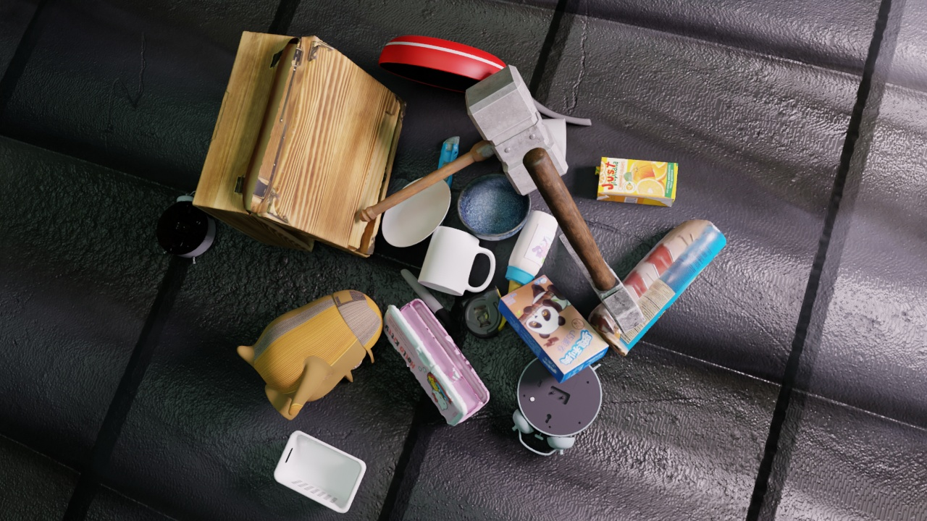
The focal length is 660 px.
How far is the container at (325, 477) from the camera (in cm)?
101.6
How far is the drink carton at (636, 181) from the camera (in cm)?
104.3
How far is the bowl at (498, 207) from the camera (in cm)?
105.3
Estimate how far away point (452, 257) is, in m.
1.01
